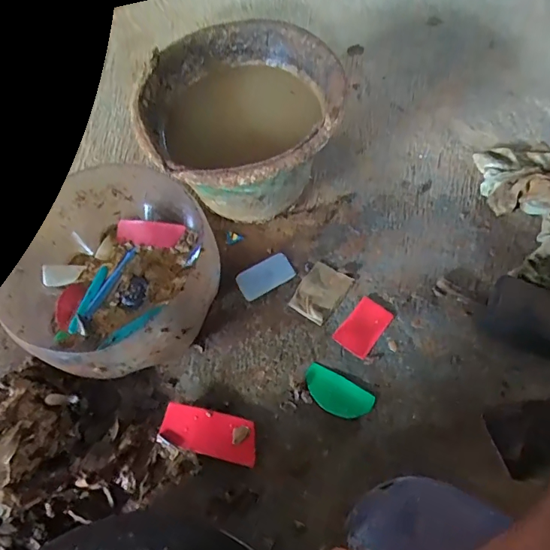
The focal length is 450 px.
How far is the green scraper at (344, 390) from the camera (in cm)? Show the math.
Edge pixels: (305, 373), (369, 412)
Actual size: about 8.9 cm
Apparent size = sqrt((369 - 305)^2 + (412 - 373)^2) = 75 px
Depth = focal length * actual size / apparent size = 450 * 8.9 / 75 = 53.4 cm
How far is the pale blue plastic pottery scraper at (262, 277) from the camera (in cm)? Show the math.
Edge pixels: (239, 290), (289, 262)
Actual size: about 7.8 cm
Apparent size = sqrt((289 - 239)^2 + (290 - 262)^2) = 57 px
Depth = focal length * actual size / apparent size = 450 * 7.8 / 57 = 61.6 cm
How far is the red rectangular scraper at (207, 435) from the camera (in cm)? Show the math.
Edge pixels: (162, 420), (255, 446)
Actual size: about 11.0 cm
Apparent size = sqrt((255 - 162)^2 + (446 - 420)^2) = 97 px
Depth = focal length * actual size / apparent size = 450 * 11.0 / 97 = 51.0 cm
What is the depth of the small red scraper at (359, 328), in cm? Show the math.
Edge pixels: (379, 304), (346, 350)
Actual size: about 7.2 cm
Apparent size = sqrt((379 - 346)^2 + (350 - 304)^2) = 57 px
Depth = focal length * actual size / apparent size = 450 * 7.2 / 57 = 56.8 cm
